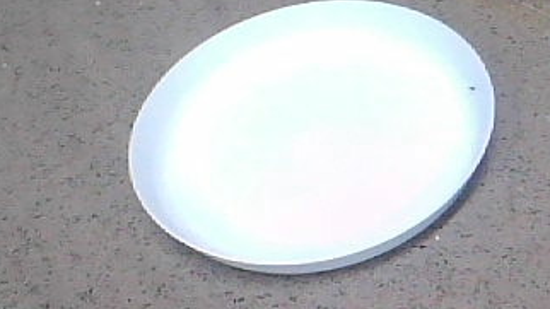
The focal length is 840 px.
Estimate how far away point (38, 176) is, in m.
0.447
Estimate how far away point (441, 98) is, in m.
0.427
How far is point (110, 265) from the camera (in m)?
0.398
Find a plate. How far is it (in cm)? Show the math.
Location: (318, 130)
Endpoints: (132, 136), (489, 136)
Apparent span = 489 - 132 = 357 px
Actual span ≈ 17.9 cm
Distance from the camera = focal length * actual span / apparent span = 840 * 17.9 / 357 = 42.1 cm
